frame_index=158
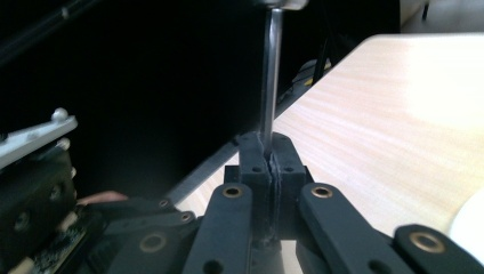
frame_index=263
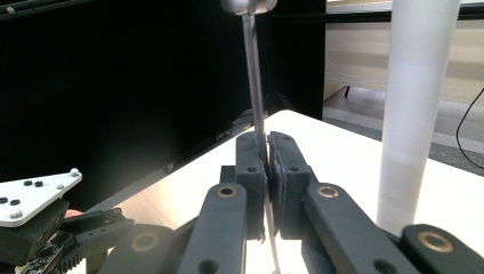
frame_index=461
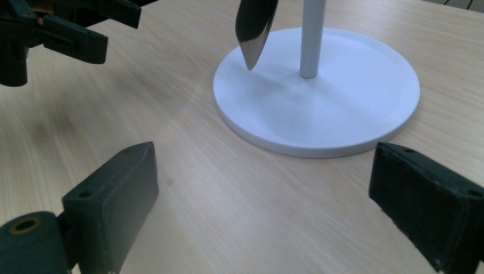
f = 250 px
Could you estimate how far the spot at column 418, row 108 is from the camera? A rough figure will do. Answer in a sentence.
The depth is 23 centimeters.
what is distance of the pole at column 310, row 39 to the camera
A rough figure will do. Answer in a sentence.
The camera is 23 centimeters from the pole at column 310, row 39.
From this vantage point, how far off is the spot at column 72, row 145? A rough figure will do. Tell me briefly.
Looks like 25 centimeters.
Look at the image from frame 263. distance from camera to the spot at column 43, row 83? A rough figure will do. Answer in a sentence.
I'd say 94 centimeters.
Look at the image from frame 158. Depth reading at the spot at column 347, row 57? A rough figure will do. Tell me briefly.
Roughly 49 centimeters from the viewpoint.
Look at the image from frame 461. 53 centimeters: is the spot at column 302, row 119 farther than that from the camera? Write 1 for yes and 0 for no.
0
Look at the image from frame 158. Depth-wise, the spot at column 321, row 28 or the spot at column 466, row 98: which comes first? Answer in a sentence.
The spot at column 466, row 98 is the nearer one.
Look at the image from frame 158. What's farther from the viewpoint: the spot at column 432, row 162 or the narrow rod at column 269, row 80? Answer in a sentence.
The farther one is the spot at column 432, row 162.
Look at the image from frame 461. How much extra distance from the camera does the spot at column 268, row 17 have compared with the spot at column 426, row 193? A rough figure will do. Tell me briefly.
11 centimeters.
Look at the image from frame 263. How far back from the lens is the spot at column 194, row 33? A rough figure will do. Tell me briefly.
Somewhere near 122 centimeters.
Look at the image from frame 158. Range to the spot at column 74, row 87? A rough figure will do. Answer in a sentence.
The depth is 94 centimeters.
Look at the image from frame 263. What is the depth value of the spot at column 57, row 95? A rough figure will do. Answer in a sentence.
It's about 98 centimeters away.
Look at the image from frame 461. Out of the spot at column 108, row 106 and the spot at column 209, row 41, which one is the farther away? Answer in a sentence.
It would be the spot at column 209, row 41.
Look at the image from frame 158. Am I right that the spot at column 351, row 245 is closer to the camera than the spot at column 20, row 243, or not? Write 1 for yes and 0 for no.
1
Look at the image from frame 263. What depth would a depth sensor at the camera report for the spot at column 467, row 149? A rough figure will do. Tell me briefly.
Looks like 124 centimeters.
